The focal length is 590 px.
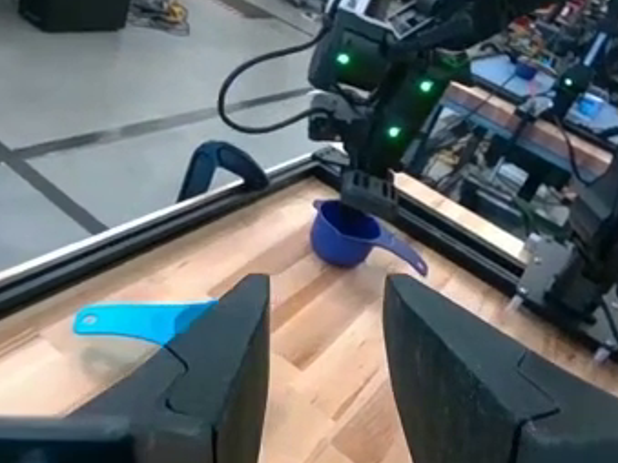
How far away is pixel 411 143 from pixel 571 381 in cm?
56.1

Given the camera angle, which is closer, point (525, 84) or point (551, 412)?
point (551, 412)

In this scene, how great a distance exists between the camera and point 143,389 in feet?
0.209

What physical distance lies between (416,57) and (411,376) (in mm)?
500

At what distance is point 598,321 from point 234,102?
2.809 metres

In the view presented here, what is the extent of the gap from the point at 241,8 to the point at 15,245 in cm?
391.8

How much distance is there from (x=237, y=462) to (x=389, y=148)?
55.6 cm

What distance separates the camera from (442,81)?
1.842 ft

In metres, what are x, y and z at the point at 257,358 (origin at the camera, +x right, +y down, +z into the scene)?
(-0.007, 0.017, 0.083)

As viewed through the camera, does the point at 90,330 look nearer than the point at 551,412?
No

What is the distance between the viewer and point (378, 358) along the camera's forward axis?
1.830 ft

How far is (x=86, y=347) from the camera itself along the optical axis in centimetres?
43.8

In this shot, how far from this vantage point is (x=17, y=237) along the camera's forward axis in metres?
1.762

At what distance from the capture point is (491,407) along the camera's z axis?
68 mm

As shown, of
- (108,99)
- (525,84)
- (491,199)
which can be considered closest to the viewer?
(525,84)

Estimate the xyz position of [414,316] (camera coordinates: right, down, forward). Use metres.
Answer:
(0.016, 0.012, 0.090)

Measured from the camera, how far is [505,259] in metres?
0.789

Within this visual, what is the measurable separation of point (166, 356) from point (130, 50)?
3.621 metres

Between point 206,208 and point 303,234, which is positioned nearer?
point 206,208

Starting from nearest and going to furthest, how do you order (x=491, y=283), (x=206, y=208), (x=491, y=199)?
(x=206, y=208)
(x=491, y=283)
(x=491, y=199)

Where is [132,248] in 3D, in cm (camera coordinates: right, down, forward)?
(-16.4, 1.6, 54.0)

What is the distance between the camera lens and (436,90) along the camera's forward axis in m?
0.568

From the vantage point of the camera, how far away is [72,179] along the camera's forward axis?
211.8cm
